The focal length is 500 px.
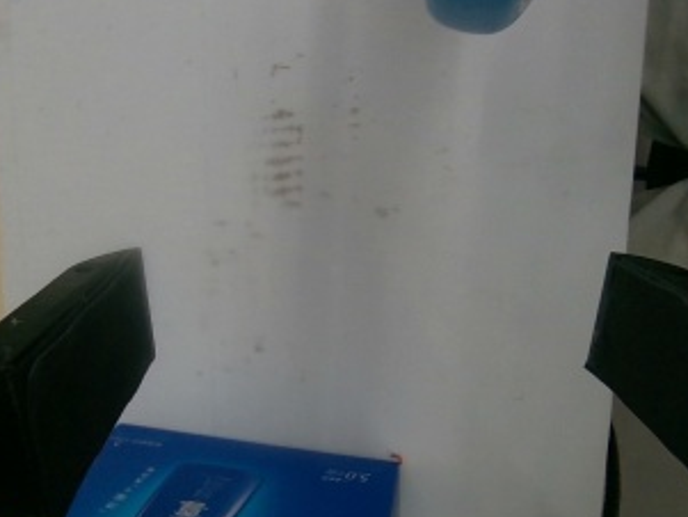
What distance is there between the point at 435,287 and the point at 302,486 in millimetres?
167

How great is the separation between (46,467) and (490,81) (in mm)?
339

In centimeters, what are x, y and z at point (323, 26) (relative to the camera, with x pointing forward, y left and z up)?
(35.1, 1.5, 16.6)

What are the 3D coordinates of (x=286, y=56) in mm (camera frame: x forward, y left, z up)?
(359, 42, 148)

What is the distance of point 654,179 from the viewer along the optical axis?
51.8cm

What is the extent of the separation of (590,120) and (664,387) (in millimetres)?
293

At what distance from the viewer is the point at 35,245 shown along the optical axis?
0.42 meters

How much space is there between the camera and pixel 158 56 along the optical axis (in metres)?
0.38

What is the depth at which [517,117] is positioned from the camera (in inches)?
13.27

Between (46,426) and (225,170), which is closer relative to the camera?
(46,426)

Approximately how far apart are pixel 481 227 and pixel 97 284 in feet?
1.00

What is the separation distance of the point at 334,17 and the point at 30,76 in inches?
10.27

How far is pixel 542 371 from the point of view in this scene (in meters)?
0.36

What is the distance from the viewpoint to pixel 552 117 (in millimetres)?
333

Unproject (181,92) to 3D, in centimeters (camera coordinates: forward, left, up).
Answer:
(37.7, 12.6, 12.8)

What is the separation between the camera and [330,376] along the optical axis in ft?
1.26

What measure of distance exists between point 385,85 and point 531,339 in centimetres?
20.6

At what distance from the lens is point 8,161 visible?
414 mm

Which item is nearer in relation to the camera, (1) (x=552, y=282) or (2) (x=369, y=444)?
(1) (x=552, y=282)

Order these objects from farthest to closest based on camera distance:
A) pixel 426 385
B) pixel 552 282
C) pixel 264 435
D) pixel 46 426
1. pixel 264 435
2. pixel 426 385
3. pixel 552 282
4. pixel 46 426

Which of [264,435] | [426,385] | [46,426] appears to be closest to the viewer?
[46,426]

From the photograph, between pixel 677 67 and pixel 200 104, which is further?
pixel 677 67

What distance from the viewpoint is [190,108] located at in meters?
0.38
